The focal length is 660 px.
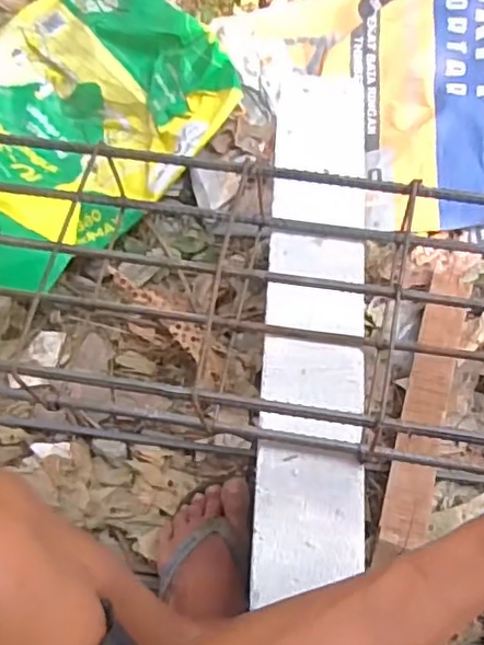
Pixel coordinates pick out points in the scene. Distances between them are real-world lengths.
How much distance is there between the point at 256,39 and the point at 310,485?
25.55 inches

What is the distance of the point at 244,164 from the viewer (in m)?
0.919

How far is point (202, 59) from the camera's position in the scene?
94.6 centimetres

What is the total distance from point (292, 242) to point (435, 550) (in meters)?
0.427

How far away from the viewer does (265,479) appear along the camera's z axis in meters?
0.590

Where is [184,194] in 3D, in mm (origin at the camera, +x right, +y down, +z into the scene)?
(-75, -174, 967)

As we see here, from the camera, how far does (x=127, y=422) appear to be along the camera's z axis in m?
0.849

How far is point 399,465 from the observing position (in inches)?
28.25

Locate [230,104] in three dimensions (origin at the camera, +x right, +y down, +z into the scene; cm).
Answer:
(-1.0, -28.3, 92.0)

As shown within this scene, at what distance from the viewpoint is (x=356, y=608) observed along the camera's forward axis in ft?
1.021

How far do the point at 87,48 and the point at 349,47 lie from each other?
35.8cm

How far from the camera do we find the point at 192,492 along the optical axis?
770 mm

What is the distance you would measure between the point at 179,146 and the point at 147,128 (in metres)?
0.089

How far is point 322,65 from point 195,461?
0.562 m

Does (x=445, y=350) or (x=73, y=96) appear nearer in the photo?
(x=445, y=350)

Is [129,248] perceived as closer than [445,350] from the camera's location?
No

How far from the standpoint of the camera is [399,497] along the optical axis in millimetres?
711

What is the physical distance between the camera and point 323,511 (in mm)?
568

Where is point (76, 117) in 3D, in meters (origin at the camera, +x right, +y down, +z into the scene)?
(-0.227, -0.281, 1.000)

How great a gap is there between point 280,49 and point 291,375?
523 millimetres
